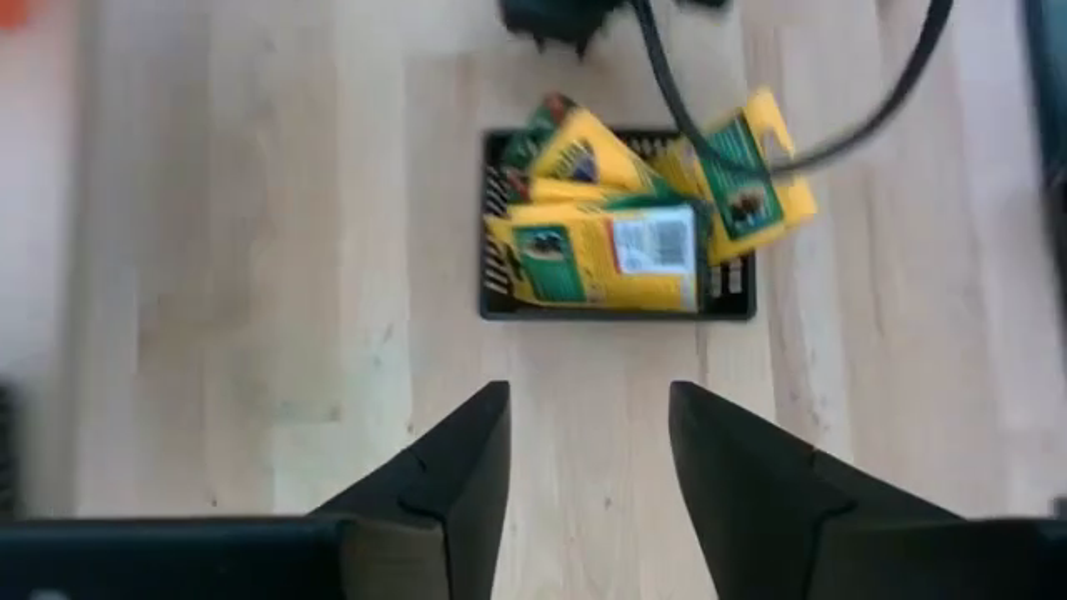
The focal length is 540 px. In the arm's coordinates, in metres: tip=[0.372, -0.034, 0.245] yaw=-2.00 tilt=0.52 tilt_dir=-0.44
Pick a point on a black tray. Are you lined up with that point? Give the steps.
Black tray: pixel (731, 289)
Going straight down, the gripper lands at: (554, 400)
Gap right in the picture ≈ 0.107 m
Gap up in the picture ≈ 0.066 m
Picture right, in the arm's axes = (cos(yaw), sin(yaw)) = (cos(-2.00), sin(-2.00)) = (-0.416, -0.909)
Picture up, in the arm's axes = (-sin(yaw), cos(yaw)) = (0.909, -0.416)
Move = gap right × picture right + gap up × picture up = 0.107 × (-0.416, -0.909) + 0.066 × (0.909, -0.416) = (0.015, -0.125) m
Target = tip + move = (0.372, -0.034) + (0.015, -0.125) = (0.387, -0.159) m
Distance to move = √(0.015² + (-0.125)²) = 0.126 m
Lined up (within 0.02 m)? 0.126 ≥ 0.02, so no
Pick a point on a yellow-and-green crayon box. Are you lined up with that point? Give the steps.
Yellow-and-green crayon box: pixel (761, 207)
Going straight down, the gripper lands at: (554, 400)
Gap right in the picture ≈ 0.107 m
Gap up in the picture ≈ 0.100 m
Picture right, in the arm's axes = (cos(yaw), sin(yaw)) = (cos(-2.00), sin(-2.00)) = (-0.416, -0.909)
Picture up, in the arm's axes = (-sin(yaw), cos(yaw)) = (0.909, -0.416)
Move = gap right × picture right + gap up × picture up = 0.107 × (-0.416, -0.909) + 0.100 × (0.909, -0.416) = (0.046, -0.139) m
Target = tip + move = (0.372, -0.034) + (0.046, -0.139) = (0.418, -0.173) m
Distance to move = √(0.046² + (-0.139)²) = 0.146 m
Lined up (within 0.02 m)? 0.146 ≥ 0.02, so no
